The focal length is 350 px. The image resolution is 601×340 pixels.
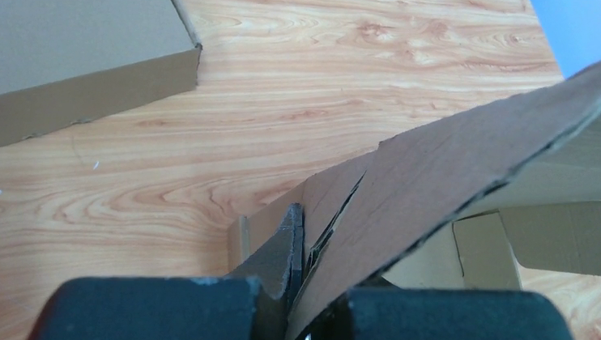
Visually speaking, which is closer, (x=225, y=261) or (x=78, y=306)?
(x=78, y=306)

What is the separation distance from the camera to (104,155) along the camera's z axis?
292 mm

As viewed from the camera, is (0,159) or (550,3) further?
(550,3)

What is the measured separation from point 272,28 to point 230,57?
0.065 m

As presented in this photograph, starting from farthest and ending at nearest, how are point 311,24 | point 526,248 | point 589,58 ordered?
point 589,58 → point 311,24 → point 526,248

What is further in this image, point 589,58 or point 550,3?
point 550,3

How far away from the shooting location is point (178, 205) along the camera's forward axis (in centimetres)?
30.0

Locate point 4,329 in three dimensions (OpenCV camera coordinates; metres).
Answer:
(-0.199, 0.108, 0.237)

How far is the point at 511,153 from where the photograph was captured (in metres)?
0.055

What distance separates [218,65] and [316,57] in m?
0.113

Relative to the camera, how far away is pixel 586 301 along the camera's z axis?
0.431 meters

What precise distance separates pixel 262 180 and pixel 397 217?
0.883ft

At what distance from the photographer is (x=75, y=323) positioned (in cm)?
3.1

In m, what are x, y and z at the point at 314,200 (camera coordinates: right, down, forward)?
(0.006, 0.012, 0.138)

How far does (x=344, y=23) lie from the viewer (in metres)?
0.431

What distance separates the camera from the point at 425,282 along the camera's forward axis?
0.329m

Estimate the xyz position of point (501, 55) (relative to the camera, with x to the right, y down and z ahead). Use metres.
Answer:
(0.307, -0.175, 0.525)

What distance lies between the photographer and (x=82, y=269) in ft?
0.860

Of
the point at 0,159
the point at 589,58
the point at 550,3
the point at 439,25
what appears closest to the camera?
the point at 0,159

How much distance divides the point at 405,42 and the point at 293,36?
0.160m

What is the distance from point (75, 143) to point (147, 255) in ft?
0.356

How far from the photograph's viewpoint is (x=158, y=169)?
30.3 cm

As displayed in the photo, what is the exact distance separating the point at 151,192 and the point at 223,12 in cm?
20.8
